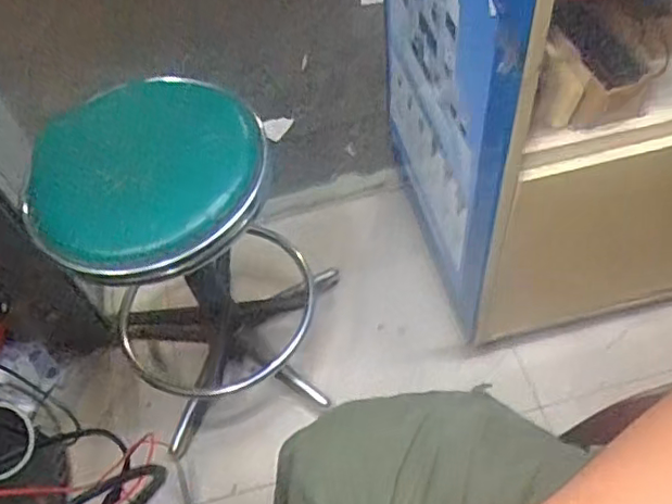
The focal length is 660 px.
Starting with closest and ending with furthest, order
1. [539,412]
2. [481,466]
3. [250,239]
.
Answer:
[481,466]
[539,412]
[250,239]

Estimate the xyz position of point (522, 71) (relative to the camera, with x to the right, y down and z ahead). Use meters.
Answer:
(0.198, -0.192, 0.701)

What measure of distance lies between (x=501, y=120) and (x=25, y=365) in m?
1.027

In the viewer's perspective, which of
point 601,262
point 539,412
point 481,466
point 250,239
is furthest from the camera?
point 250,239

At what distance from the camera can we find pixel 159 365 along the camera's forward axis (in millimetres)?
1361

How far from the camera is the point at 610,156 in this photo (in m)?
0.849

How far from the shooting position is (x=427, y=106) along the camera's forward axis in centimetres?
115.6

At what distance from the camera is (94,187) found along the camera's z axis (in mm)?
816

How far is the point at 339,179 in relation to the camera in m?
1.617

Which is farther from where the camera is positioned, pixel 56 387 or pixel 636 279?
pixel 56 387

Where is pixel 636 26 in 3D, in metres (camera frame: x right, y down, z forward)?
(0.396, -0.296, 0.868)

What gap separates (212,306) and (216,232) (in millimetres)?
422

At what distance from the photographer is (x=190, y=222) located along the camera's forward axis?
2.632 feet

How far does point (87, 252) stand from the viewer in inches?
31.33

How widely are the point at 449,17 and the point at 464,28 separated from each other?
5.3 centimetres

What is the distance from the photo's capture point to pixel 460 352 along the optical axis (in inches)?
51.37

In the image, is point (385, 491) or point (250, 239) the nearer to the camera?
point (385, 491)

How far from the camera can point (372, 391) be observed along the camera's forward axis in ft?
4.129

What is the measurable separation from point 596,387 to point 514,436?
807mm

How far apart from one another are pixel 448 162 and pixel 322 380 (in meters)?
0.478

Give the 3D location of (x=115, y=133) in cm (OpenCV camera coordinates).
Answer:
(-29.0, -15.6, 86.9)

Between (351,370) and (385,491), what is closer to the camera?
(385,491)

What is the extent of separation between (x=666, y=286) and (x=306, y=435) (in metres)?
0.903
